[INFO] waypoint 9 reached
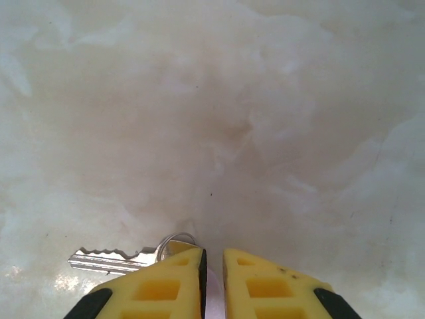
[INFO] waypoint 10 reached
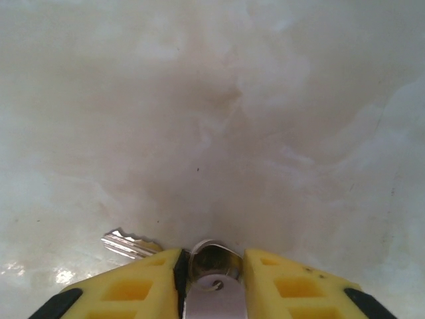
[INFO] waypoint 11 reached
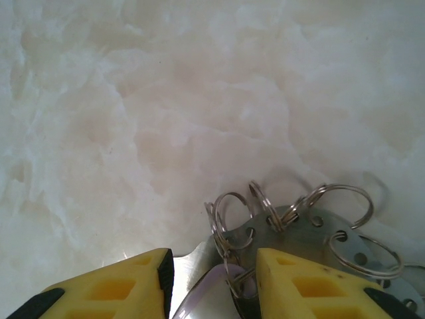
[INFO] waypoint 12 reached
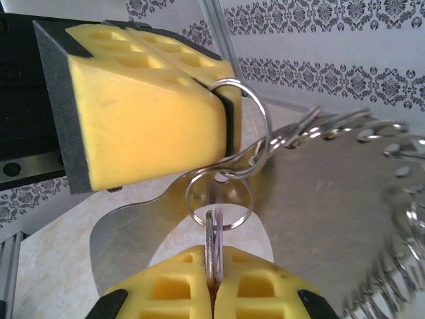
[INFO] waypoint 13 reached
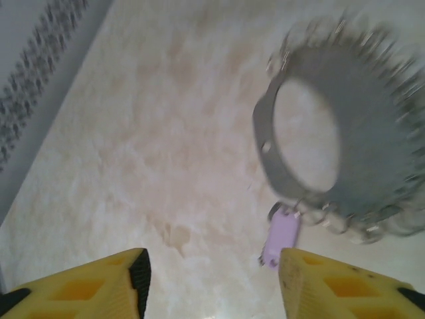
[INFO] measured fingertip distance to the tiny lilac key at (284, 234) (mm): 130
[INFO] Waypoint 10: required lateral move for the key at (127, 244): left
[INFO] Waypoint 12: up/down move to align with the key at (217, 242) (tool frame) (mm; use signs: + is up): 19
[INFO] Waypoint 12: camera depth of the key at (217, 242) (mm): 75
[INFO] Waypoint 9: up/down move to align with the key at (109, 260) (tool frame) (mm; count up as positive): -8
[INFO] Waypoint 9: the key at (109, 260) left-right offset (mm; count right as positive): -42
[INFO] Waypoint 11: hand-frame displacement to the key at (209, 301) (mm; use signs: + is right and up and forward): [-2, -26, 3]
